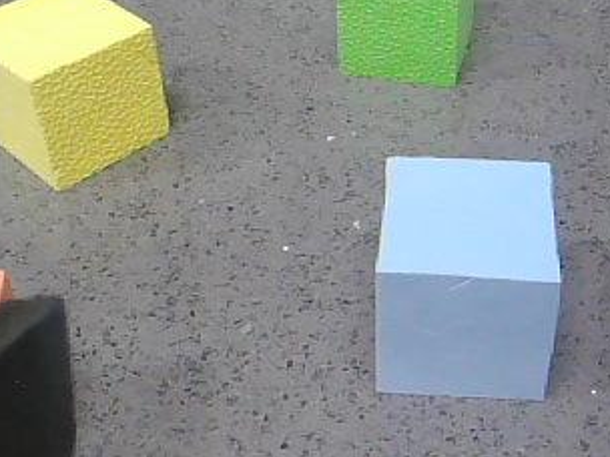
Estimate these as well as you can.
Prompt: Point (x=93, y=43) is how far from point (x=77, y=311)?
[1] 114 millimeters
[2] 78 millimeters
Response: [1] 114 millimeters

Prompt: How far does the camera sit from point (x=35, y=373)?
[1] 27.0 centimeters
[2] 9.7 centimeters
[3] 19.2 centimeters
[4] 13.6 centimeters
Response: [2] 9.7 centimeters

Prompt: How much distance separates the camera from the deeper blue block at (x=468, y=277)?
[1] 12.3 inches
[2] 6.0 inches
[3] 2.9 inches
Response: [1] 12.3 inches

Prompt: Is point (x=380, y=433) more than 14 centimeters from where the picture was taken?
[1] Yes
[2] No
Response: [1] Yes

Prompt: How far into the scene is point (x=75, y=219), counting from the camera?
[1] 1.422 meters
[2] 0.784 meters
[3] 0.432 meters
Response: [3] 0.432 meters

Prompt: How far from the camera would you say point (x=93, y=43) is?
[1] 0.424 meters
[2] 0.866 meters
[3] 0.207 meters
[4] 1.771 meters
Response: [1] 0.424 meters

